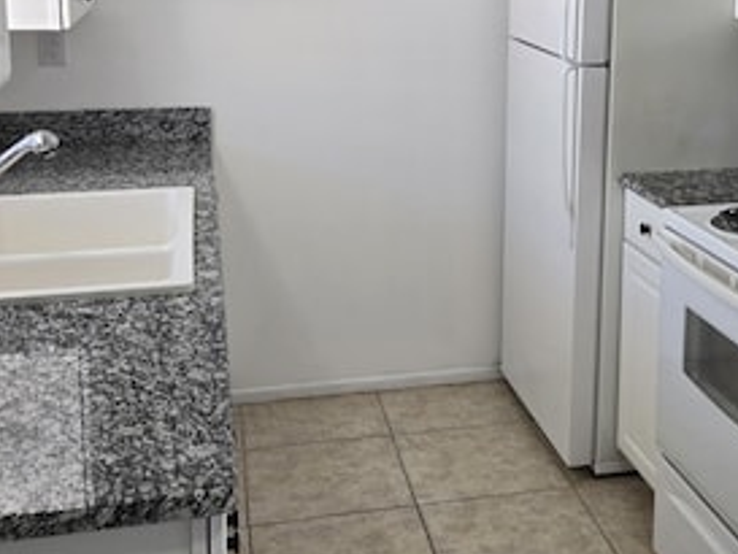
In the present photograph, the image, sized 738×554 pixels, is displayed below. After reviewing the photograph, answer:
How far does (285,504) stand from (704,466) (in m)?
1.26

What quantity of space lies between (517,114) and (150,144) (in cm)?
115

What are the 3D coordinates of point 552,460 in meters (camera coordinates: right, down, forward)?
(0.56, 0.55, 3.67)

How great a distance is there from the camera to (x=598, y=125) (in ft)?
10.6

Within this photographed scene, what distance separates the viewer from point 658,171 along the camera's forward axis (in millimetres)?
3289

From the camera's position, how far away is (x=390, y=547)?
3246mm

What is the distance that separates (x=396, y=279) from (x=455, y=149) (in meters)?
0.49

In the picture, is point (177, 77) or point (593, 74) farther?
point (177, 77)

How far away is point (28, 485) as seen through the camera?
1592 millimetres

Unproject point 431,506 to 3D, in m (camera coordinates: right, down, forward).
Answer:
(0.18, 0.64, 3.44)

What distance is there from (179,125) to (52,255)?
40.3 inches

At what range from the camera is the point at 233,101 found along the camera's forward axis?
3.86 m

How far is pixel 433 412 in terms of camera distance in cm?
405

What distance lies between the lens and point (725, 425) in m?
2.62

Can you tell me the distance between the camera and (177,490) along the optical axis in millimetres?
1564

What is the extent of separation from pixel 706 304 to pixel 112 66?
2.03 m

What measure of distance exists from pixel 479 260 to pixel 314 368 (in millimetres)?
669

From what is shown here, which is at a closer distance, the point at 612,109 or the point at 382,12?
the point at 612,109

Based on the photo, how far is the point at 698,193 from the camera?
307 centimetres

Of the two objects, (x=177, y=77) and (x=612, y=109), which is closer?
(x=612, y=109)

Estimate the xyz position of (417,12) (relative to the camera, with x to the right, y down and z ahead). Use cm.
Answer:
(16, -87, 387)
